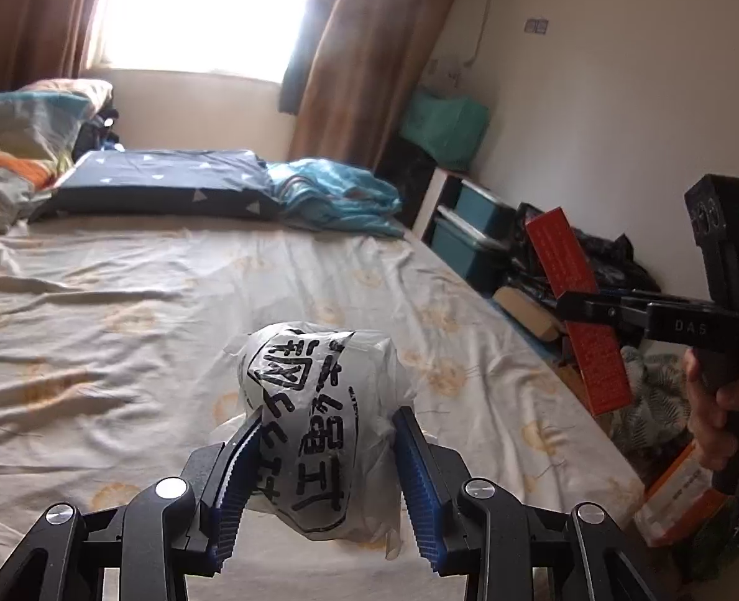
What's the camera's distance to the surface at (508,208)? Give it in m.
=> 1.67 meters
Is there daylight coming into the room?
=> Yes, bright light is coming in through the window.
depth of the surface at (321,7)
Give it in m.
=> 1.64 meters
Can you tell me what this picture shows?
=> A gripper holds a white plastic bag with black writing over a bed with a patterned sheet, while another gripper on the right holds a red box in a bright bedroom.
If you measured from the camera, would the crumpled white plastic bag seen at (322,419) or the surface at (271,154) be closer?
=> the crumpled white plastic bag seen at (322,419)
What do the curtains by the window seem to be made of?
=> They seem to be made of fabric.
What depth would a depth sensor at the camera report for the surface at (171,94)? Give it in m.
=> 1.65 meters
